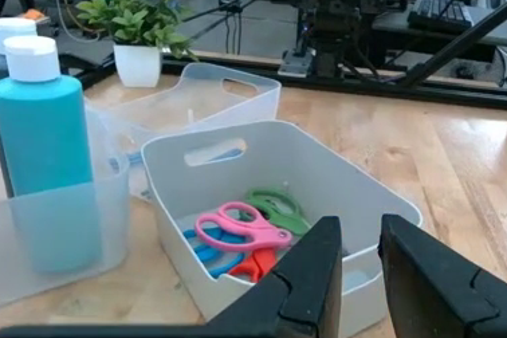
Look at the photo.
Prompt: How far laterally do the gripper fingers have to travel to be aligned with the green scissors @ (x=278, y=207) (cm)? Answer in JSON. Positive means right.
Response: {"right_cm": -5}

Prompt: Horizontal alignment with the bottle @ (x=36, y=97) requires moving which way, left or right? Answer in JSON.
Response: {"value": "left"}

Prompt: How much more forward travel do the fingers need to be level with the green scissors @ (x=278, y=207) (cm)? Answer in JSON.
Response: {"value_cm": 27}

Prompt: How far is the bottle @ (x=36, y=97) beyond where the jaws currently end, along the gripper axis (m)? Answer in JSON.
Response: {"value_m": 0.16}

